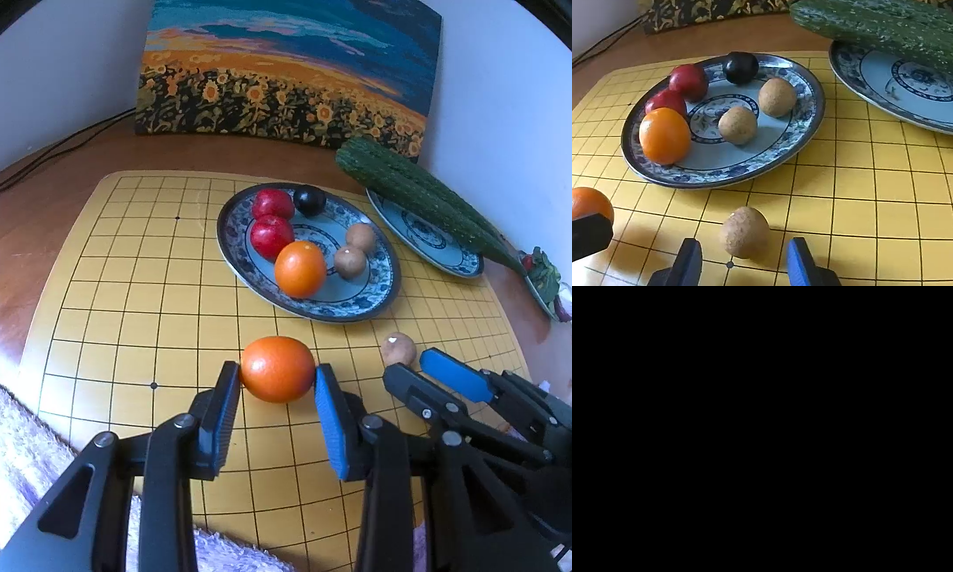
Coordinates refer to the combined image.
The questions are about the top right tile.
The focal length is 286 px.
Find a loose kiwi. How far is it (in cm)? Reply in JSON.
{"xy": [744, 231], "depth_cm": 12.2}
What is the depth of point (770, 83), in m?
0.18
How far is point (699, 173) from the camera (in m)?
0.17
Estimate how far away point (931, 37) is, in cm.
16.0
